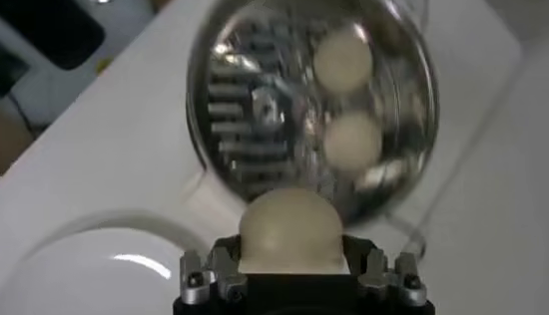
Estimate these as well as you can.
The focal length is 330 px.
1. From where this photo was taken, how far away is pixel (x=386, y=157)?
41.1 centimeters
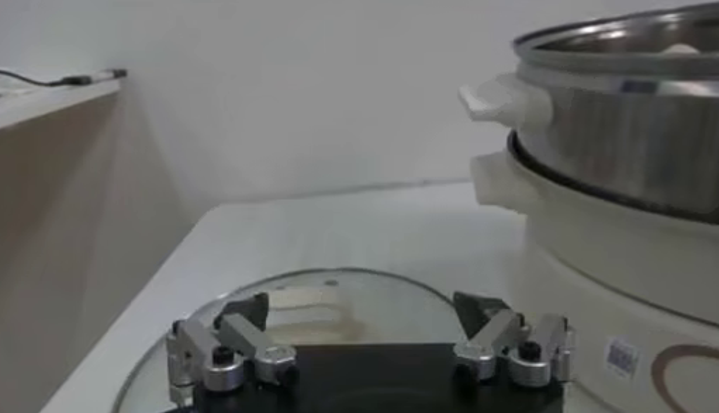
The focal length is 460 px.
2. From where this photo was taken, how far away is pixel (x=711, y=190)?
20.5 centimeters
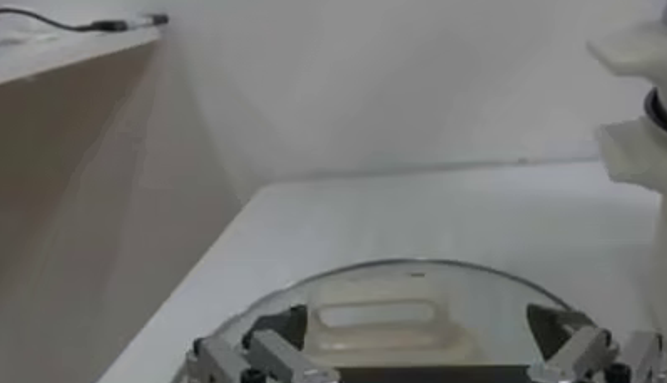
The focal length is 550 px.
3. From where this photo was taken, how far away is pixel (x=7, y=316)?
89.4 centimeters
